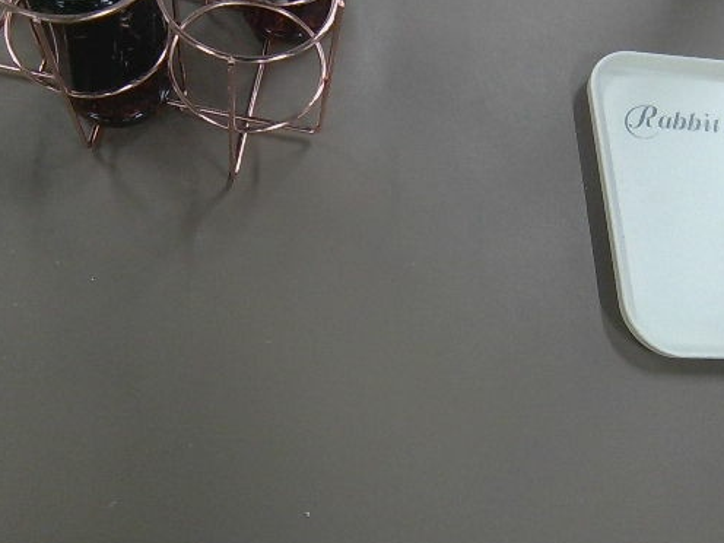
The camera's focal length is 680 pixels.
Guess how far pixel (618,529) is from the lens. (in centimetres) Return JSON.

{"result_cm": 38.0}

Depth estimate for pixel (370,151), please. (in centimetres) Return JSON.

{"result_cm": 43.7}

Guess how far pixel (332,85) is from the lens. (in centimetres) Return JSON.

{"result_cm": 44.9}

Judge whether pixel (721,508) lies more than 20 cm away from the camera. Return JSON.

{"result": true}

